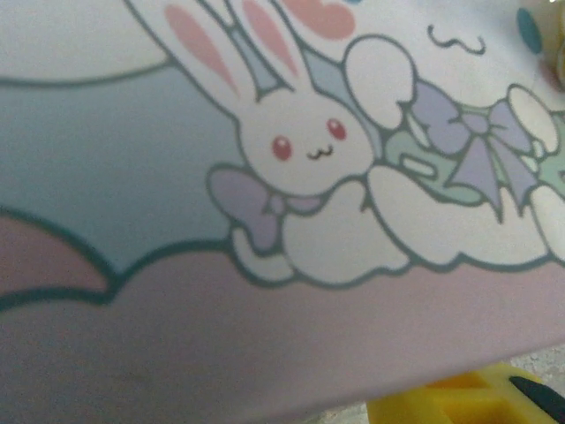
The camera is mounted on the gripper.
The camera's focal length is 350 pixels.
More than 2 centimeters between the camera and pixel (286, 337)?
Yes

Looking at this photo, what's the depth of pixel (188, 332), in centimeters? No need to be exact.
3

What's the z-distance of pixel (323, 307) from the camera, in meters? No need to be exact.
0.04

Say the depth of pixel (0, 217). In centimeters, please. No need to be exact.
3

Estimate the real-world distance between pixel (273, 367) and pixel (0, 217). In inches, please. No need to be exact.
1

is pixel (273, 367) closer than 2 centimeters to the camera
No

